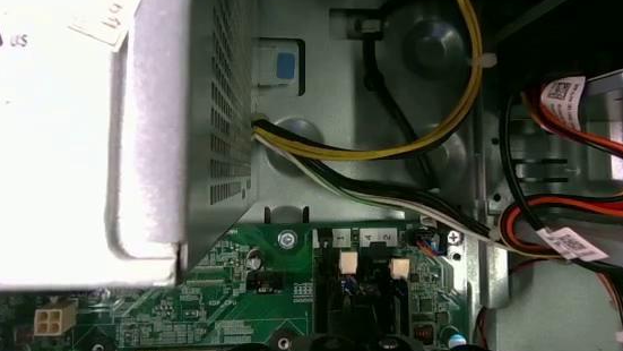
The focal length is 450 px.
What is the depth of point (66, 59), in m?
0.051
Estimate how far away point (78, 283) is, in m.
0.050
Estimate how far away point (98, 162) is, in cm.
5.0
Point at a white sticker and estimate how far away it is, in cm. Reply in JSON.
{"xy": [561, 97], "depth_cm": 14.6}
